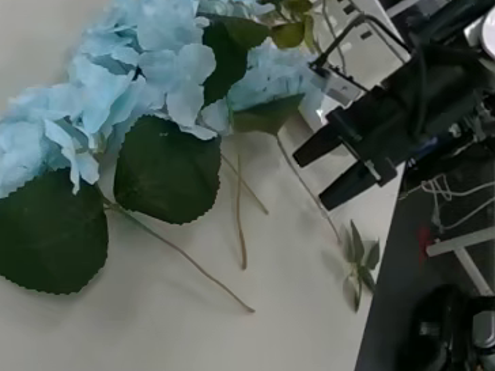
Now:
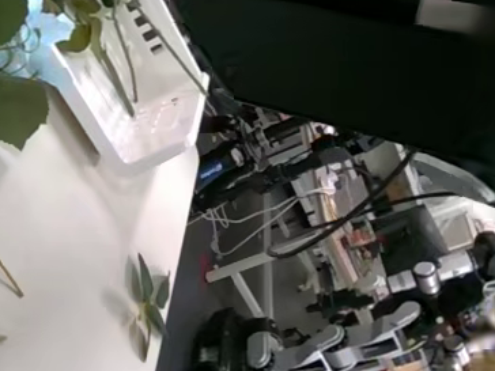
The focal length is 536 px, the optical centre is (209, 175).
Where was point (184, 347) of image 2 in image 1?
[402, 319]
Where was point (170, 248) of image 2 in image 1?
[381, 217]
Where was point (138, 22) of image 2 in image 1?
[347, 11]
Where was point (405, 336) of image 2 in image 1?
out of view
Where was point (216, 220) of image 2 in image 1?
[438, 193]
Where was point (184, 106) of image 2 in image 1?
hidden
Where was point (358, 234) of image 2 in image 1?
out of view
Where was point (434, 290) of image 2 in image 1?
out of view
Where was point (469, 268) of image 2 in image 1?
out of view
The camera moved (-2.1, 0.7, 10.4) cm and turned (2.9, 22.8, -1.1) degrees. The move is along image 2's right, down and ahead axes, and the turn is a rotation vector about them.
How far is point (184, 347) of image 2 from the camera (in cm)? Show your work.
In image 1: (402, 319)
Lens distortion: small
Corrected for the turn = (402, 319) rotated by (-2.9, -22.8, 1.1) degrees = (179, 341)
Parallax in y = 341 - 347 = -6 px, too small to triangulate
Depth by eye ~ 235.2 cm
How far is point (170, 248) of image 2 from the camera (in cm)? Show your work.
In image 1: (381, 217)
Lens distortion: small
Corrected for the turn = (381, 217) rotated by (-2.9, -22.8, 1.1) degrees = (161, 243)
Parallax in x = 161 - 170 = -9 px, too small to triangulate
Depth by eye ~ 76.6 cm
